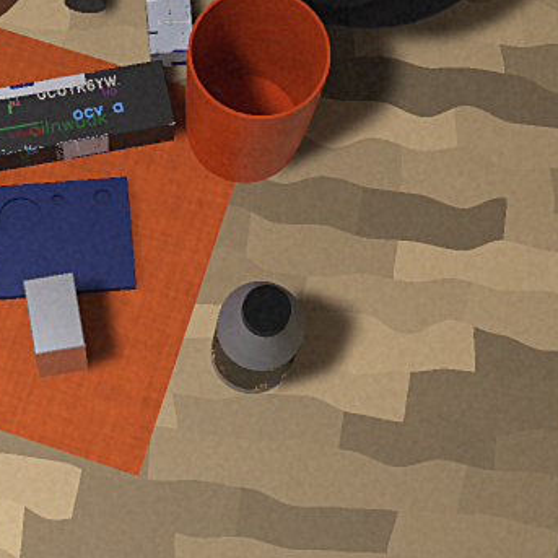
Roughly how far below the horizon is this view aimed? roughly 74°
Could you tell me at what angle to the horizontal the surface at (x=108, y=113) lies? roughly 0°
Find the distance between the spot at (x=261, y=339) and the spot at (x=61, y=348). roughly 130 mm
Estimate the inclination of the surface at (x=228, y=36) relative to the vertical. roughly 2°
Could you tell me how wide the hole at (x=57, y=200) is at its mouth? roughly 9 mm
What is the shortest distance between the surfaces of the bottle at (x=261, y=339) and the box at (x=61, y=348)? roughly 85 mm
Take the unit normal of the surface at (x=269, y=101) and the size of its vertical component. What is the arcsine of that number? roughly 90°
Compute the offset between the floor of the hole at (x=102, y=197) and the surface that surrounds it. roughly 3 mm
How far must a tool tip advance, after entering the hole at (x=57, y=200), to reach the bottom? roughly 5 mm
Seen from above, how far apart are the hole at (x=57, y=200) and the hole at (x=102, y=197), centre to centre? roughly 32 mm
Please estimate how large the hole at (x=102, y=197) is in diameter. roughly 12 mm
